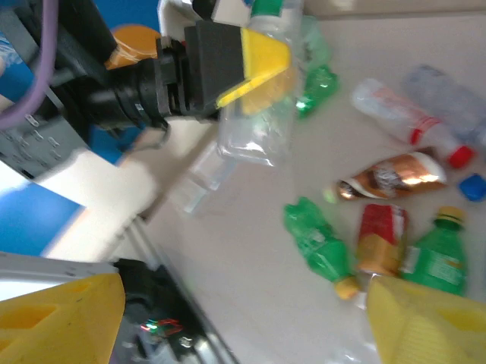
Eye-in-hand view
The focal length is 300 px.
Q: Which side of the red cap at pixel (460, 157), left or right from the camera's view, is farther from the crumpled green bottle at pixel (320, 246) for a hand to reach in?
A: right
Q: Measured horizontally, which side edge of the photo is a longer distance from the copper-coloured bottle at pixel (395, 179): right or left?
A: left
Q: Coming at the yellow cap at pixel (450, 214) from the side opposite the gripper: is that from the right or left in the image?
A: right
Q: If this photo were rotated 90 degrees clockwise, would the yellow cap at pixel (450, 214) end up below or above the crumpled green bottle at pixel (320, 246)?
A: below
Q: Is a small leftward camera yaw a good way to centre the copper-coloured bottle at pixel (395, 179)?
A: no
